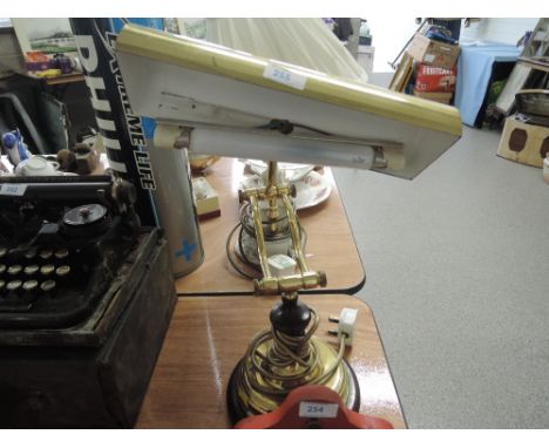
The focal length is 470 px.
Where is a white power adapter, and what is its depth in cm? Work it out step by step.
Pixel: (345, 325)
Endpoints: (345, 344), (347, 309)
Size in pixels = sqrt((347 - 345)^2 + (344 - 309)^2) = 35 px
Real size: about 5.4 cm
Distance from the camera = focal length * real size / size in pixels = 470 * 5.4 / 35 = 72.5 cm
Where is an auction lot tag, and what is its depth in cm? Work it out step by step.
Pixel: (284, 76)
Endpoints: (264, 69), (304, 85)
Size in pixels = sqrt((304 - 264)^2 + (85 - 69)^2) = 43 px
Real size: about 4.4 cm
Distance from the camera = focal length * real size / size in pixels = 470 * 4.4 / 43 = 48.1 cm
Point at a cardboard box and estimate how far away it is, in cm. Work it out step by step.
Pixel: (433, 52)
Endpoints: (408, 46), (456, 59)
Size in pixels = sqrt((456 - 408)^2 + (59 - 46)^2) = 50 px
Real size: about 35.4 cm
Distance from the camera = focal length * real size / size in pixels = 470 * 35.4 / 50 = 332.8 cm
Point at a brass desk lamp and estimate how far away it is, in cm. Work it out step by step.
Pixel: (306, 134)
Endpoints: (246, 53), (348, 405)
Size in pixels = sqrt((348 - 246)^2 + (405 - 53)^2) = 366 px
Real size: about 41.9 cm
Distance from the camera = focal length * real size / size in pixels = 470 * 41.9 / 366 = 53.8 cm
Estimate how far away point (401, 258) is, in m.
1.847
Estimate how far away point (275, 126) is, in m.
0.543
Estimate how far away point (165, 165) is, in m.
0.737
